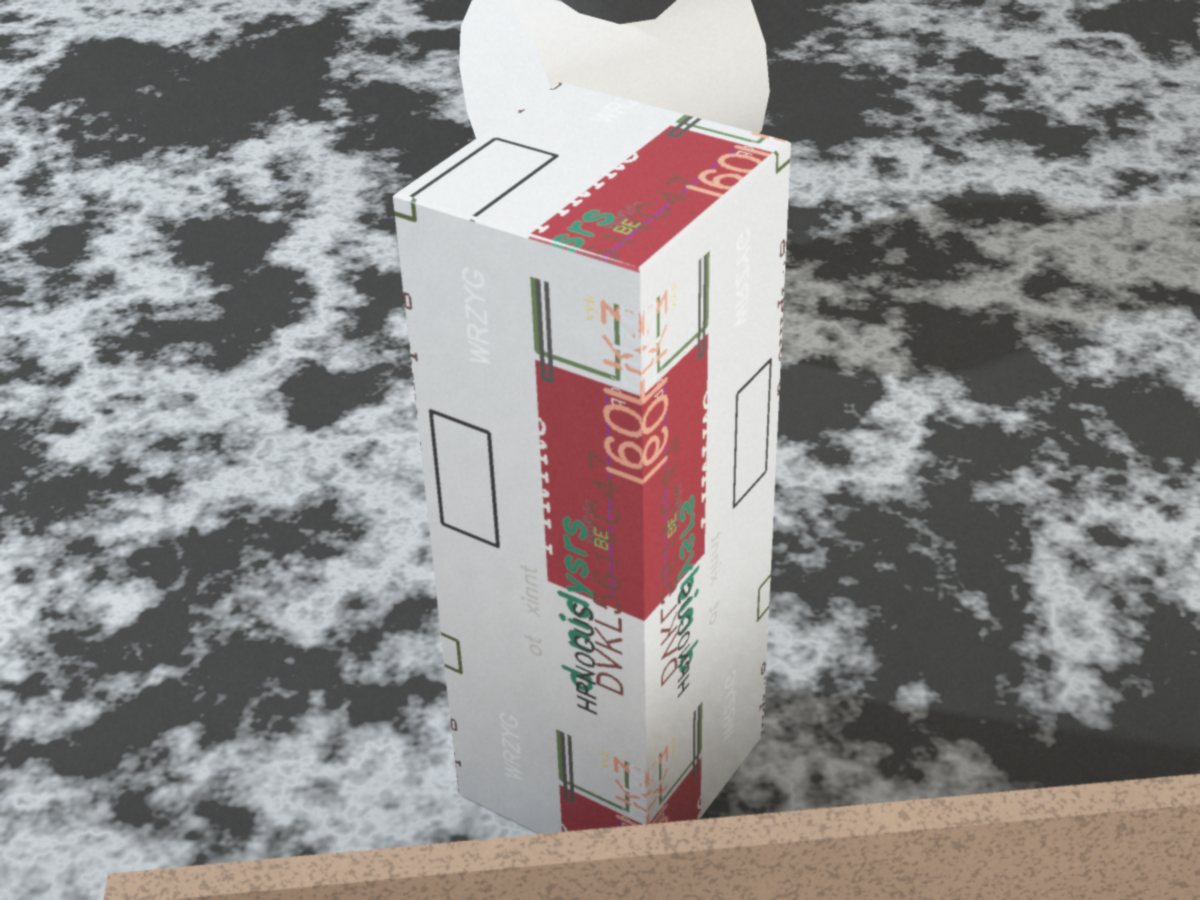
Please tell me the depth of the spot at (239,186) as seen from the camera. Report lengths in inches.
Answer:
33.0 inches
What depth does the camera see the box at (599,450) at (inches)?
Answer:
16.1 inches
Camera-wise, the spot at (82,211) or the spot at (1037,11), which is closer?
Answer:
the spot at (82,211)
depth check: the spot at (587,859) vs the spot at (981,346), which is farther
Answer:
the spot at (981,346)
